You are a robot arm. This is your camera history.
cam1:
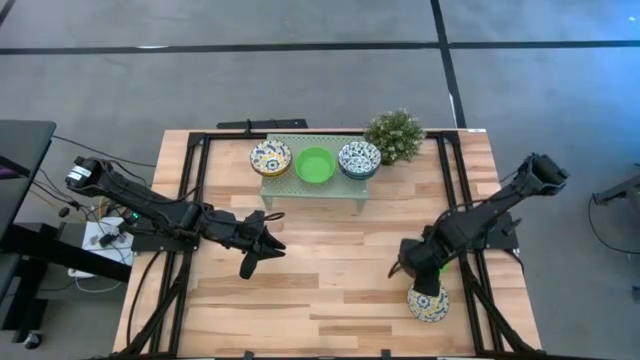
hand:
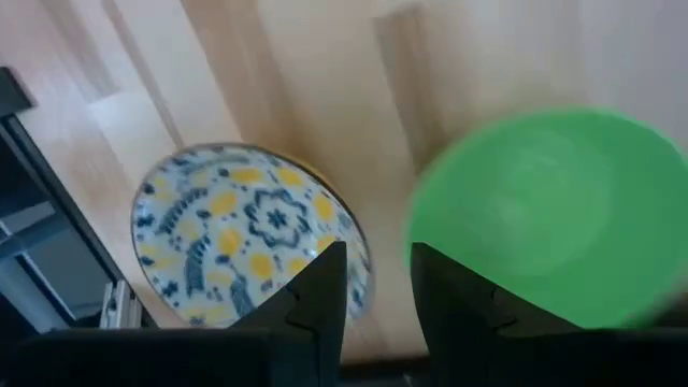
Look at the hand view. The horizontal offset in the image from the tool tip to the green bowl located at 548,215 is 100 millimeters to the right.
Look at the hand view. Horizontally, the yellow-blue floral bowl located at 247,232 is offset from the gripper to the left.
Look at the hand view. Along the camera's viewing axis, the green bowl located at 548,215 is 187 millimeters out.
